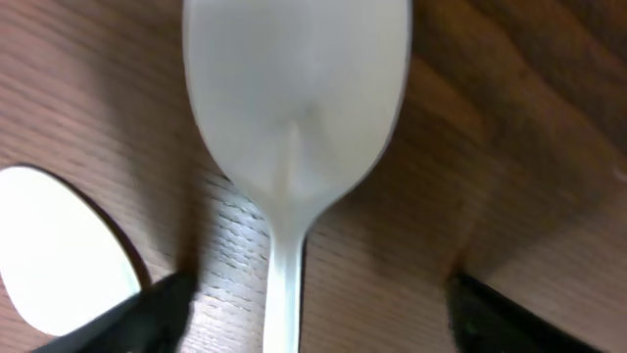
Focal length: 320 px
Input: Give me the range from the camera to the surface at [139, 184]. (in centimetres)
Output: Seen from the camera, the surface at [139, 184] lies at a depth of 8 centimetres.
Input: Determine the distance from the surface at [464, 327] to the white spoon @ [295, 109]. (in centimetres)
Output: The white spoon @ [295, 109] lies at a distance from the surface at [464, 327] of about 7 centimetres.
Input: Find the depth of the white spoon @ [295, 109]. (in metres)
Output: The white spoon @ [295, 109] lies at roughly 0.07 metres from the camera.
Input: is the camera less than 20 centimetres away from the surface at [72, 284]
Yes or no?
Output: Yes.
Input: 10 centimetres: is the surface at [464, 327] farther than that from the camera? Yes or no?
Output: No.
